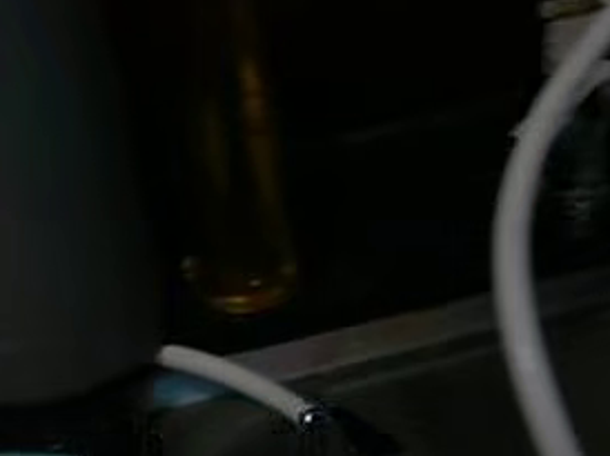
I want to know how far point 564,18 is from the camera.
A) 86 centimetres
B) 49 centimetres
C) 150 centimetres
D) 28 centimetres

B) 49 centimetres

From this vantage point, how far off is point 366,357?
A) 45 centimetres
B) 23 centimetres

A) 45 centimetres

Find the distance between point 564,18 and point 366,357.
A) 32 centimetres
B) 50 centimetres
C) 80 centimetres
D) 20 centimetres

D) 20 centimetres

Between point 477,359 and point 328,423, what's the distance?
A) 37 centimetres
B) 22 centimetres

A) 37 centimetres

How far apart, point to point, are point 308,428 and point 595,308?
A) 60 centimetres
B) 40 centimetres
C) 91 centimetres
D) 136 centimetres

B) 40 centimetres

